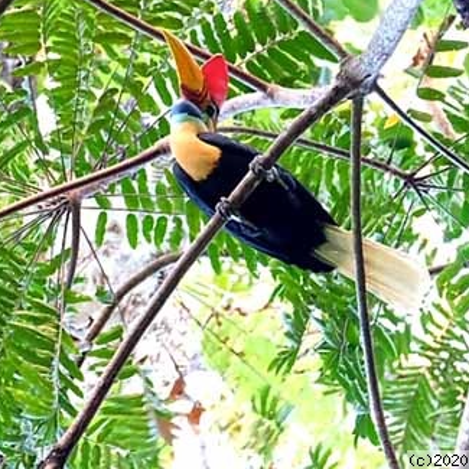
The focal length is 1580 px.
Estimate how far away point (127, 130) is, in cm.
297.4
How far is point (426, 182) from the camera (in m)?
2.823
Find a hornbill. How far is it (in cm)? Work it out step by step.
Position in the image: (273, 198)
Edge pixels: (163, 33), (406, 308)
Size in pixels = √((406 − 163)² + (308 − 33)²) = 367 px
True size ≈ 62.0 cm
Depth = focal length × true size / size in pixels = 1580 × 62.0 / 367 = 266.9 cm
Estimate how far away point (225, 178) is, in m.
2.637
